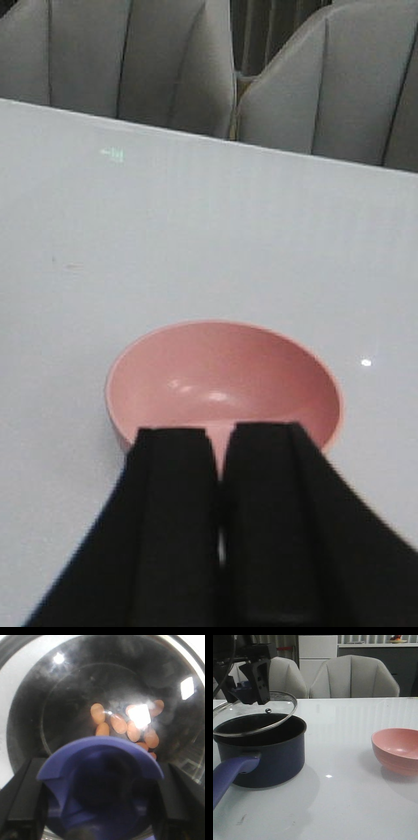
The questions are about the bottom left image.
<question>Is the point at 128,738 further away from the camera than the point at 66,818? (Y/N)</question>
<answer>Y</answer>
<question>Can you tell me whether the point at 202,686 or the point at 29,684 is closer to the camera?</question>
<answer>the point at 202,686</answer>
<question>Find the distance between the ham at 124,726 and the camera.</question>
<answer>roughly 10.0in</answer>
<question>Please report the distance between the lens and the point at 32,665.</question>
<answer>roughly 9.3in</answer>
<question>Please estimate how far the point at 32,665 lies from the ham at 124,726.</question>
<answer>roughly 5.1in</answer>
